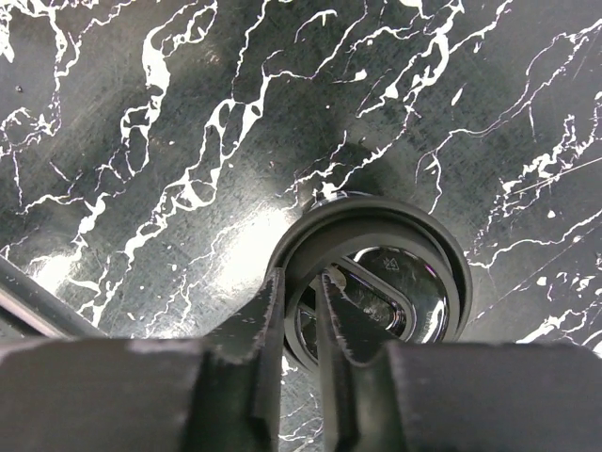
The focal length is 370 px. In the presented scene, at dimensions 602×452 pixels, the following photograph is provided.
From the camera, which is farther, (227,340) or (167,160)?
(167,160)

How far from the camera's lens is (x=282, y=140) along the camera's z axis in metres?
0.23

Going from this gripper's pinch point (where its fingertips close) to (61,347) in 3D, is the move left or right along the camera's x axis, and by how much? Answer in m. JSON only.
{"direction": "left", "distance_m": 0.021}

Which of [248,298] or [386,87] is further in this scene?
[248,298]

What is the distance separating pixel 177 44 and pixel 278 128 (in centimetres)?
7.6

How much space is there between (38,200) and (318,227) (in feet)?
0.67

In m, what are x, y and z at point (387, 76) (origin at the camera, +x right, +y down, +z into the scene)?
(0.049, -0.091, 0.218)

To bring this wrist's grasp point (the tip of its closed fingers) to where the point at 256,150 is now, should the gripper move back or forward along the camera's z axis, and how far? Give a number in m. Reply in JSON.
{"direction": "forward", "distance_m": 0.083}

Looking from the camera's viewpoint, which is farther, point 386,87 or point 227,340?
point 386,87

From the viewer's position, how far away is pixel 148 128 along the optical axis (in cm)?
22.9

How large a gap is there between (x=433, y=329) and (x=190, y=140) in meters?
0.18

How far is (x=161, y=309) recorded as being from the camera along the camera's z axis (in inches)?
10.59

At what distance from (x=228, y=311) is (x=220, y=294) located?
1.4 centimetres

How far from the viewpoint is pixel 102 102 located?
0.22 meters

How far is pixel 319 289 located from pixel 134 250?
7.23 inches

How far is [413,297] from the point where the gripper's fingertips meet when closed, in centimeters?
5.5

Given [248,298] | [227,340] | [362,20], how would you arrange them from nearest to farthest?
1. [227,340]
2. [362,20]
3. [248,298]

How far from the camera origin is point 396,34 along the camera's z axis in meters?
0.21

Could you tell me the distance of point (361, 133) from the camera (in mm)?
228

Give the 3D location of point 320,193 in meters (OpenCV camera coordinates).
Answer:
(0.010, -0.024, 0.240)

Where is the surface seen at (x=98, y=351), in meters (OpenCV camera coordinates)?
(-0.019, 0.011, 0.034)

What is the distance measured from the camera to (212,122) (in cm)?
22.7

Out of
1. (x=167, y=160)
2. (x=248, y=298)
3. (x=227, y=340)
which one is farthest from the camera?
(x=248, y=298)

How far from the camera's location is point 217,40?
21.3cm

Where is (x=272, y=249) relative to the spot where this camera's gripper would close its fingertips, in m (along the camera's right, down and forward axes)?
(-0.020, -0.006, 0.104)

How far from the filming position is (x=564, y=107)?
0.726 ft

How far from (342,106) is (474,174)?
0.311ft
